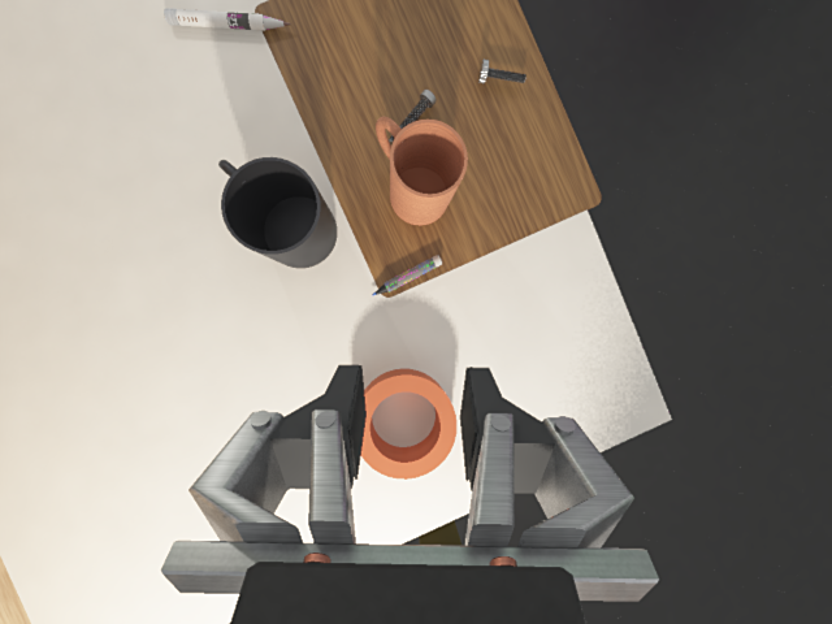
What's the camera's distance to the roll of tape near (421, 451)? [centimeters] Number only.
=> 43.5
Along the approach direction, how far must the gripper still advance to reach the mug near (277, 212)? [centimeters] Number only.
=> 35.0
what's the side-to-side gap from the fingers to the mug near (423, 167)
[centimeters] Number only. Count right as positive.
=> 0.5
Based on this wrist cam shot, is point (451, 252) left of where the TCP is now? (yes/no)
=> No.
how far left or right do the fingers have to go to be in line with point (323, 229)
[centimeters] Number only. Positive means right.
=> -9.2
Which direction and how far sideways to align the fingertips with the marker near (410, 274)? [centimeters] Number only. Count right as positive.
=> -0.9
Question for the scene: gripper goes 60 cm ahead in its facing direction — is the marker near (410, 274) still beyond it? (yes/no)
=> No.
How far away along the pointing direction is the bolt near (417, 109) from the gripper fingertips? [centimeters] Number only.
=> 42.2
